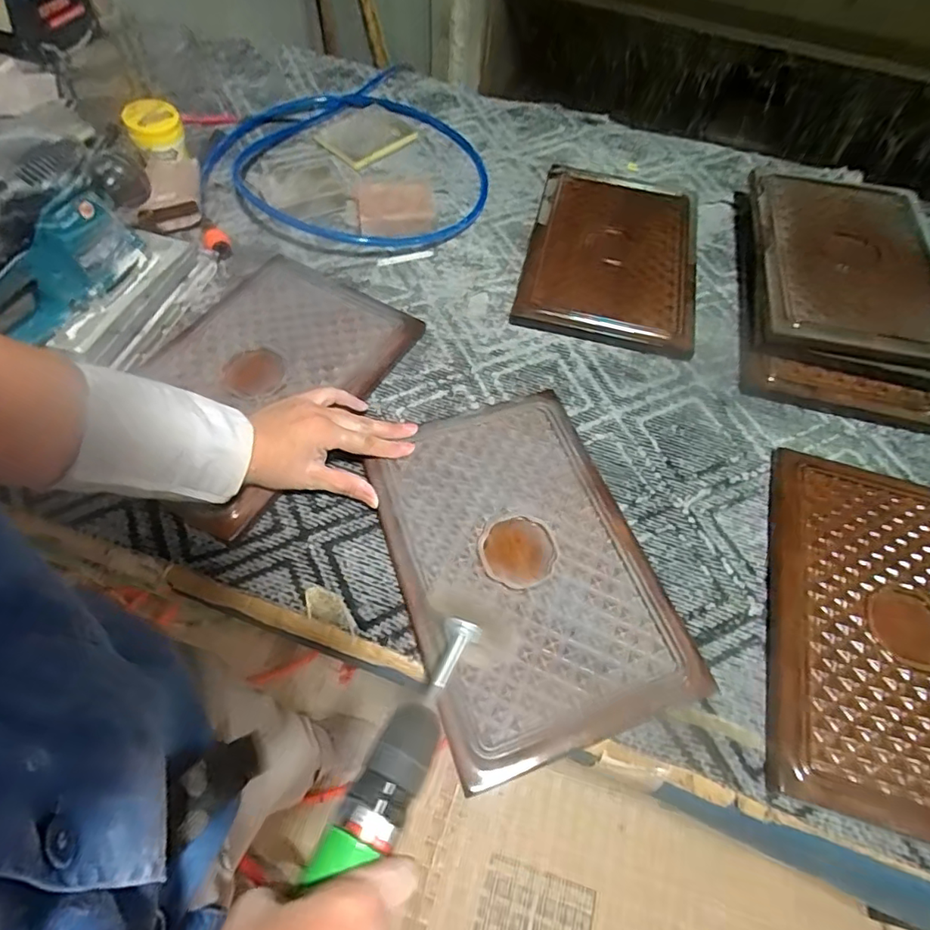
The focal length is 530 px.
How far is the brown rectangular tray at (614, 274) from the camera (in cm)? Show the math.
Edges: (527, 246), (695, 283)
Actual size ≈ 22.1 cm
Size in the image = √((695 − 527)² + (283 − 246)²) = 172 px
Distance from the camera = focal length × actual size / size in the image = 530 × 22.1 / 172 = 68.1 cm
